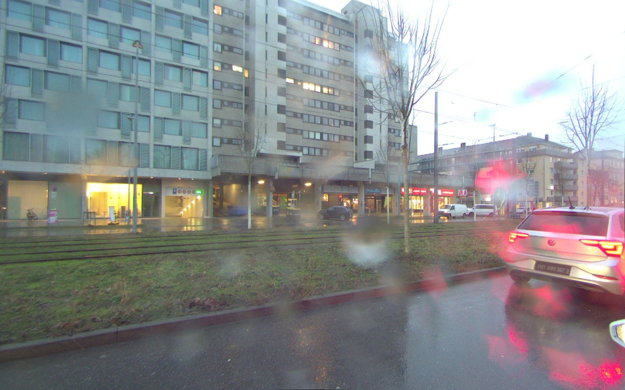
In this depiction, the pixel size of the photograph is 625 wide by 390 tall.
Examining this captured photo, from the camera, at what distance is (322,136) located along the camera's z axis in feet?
191

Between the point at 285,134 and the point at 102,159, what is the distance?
28.6 m

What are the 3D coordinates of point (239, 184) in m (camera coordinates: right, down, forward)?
(-11.92, -2.03, 50.67)

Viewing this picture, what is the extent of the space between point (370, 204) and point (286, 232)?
43.7m

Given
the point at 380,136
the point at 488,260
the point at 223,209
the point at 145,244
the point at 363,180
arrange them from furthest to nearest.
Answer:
the point at 380,136 > the point at 363,180 > the point at 223,209 > the point at 145,244 > the point at 488,260

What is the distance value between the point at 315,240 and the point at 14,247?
8.34 metres

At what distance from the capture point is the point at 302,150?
184 feet

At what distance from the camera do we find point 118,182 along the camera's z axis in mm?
33533

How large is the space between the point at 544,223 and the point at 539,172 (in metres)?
91.4

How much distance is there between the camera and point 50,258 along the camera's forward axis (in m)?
7.00

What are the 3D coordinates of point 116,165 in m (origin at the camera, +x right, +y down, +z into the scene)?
(-19.51, -3.03, 31.50)

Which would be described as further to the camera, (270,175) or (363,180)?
(363,180)

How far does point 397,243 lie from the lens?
32.6 ft

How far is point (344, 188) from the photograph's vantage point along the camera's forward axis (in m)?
46.6

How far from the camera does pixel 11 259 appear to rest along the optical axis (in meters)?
6.75

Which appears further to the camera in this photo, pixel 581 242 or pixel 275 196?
pixel 275 196

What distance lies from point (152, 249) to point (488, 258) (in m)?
8.14

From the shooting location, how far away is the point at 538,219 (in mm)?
5352

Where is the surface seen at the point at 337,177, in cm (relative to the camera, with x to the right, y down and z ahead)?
(311, -264, 4362)

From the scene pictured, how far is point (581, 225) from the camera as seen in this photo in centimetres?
487

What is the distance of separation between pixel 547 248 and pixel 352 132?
57.6 m

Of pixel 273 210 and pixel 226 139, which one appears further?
pixel 226 139

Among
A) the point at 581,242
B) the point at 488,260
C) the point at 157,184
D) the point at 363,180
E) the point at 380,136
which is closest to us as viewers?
the point at 581,242
